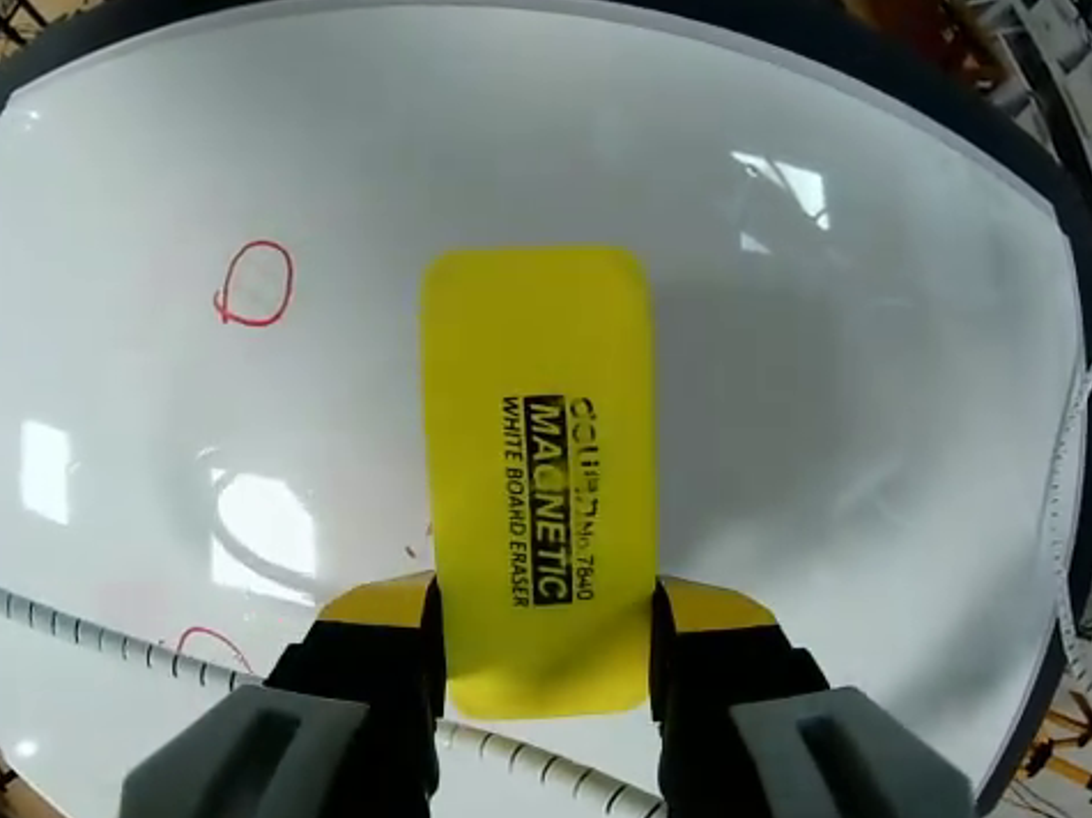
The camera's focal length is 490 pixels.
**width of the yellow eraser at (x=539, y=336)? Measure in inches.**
1.7 in

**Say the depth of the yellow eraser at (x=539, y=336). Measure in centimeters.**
9.5 cm

